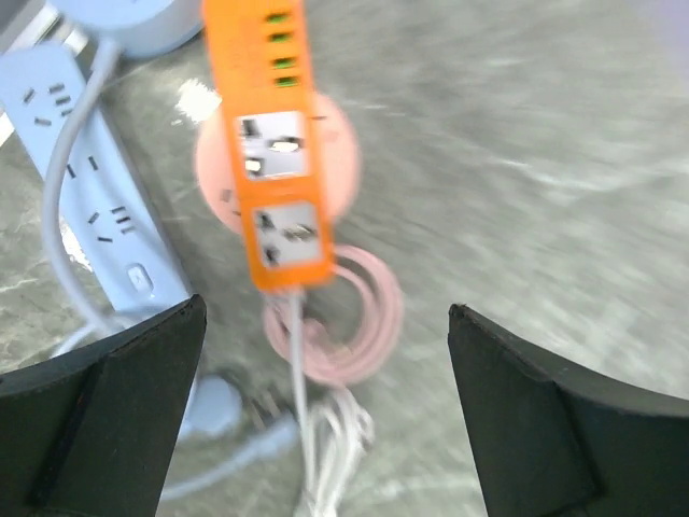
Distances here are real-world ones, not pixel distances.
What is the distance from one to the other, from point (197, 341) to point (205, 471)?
0.238m

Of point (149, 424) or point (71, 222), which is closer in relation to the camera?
point (149, 424)

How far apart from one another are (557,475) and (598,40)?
0.373 m

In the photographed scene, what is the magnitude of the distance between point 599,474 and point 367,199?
0.262 metres

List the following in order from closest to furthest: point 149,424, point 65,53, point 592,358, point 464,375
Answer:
point 149,424, point 464,375, point 65,53, point 592,358

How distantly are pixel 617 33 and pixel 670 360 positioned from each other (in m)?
0.325

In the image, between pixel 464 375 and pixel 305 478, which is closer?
pixel 464 375

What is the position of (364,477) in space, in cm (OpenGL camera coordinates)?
(1.9, -19.0, -36.8)

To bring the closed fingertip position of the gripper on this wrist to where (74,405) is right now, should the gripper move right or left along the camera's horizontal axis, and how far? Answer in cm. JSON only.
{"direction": "left", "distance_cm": 4.4}

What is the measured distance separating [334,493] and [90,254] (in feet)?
0.796

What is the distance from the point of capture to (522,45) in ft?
1.037

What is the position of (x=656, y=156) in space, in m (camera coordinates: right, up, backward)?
(0.278, 0.093, -0.370)

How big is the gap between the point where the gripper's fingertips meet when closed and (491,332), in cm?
5.8

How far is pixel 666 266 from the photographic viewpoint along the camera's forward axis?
1.321ft

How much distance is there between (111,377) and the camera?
90mm

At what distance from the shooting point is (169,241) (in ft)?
0.903

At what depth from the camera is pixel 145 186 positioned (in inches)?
10.73

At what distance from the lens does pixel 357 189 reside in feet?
1.012

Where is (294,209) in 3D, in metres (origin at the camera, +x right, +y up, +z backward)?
(-0.027, 0.029, -0.237)

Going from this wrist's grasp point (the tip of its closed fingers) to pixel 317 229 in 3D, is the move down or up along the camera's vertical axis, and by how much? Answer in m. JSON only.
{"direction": "up", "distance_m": 0.036}

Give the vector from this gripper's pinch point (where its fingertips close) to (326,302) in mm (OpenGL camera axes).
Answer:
(-7, -13, -173)

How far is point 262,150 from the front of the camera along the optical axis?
22.6 cm

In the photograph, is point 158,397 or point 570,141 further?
point 570,141

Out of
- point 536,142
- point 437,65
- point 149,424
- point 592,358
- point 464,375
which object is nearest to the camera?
point 149,424

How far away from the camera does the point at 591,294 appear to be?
15.21 inches

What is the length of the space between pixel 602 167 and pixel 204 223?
33.0cm

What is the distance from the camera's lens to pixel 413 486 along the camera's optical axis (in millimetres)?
385
